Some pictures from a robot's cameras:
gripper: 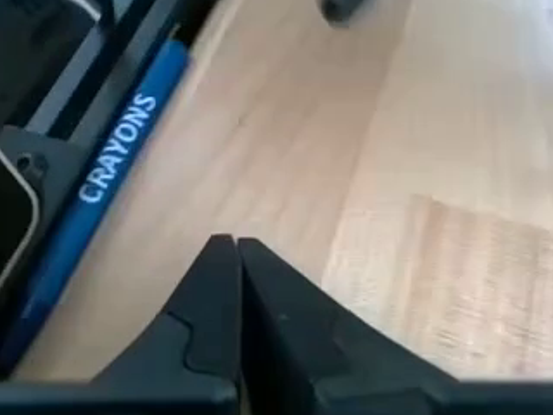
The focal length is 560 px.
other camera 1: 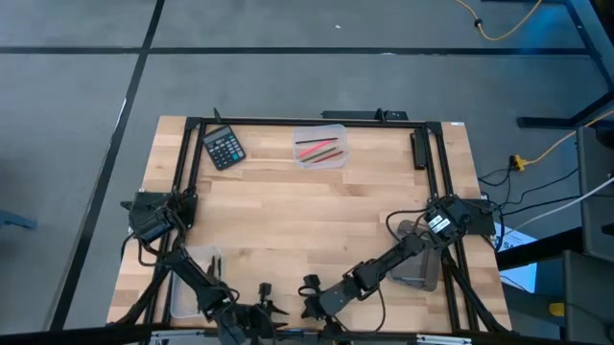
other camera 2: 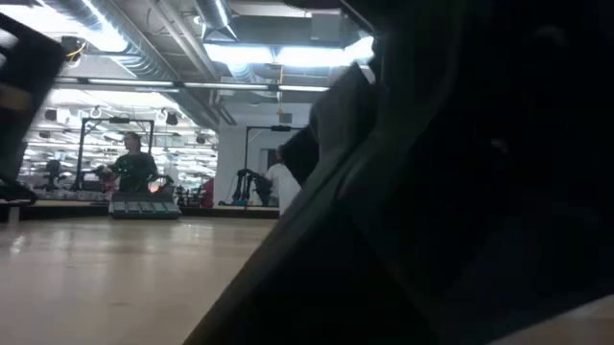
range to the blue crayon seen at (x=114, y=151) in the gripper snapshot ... 116 mm.
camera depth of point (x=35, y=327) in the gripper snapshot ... 101 mm.
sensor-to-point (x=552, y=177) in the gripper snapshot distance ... 118 mm.
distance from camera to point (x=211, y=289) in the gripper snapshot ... 82 mm.
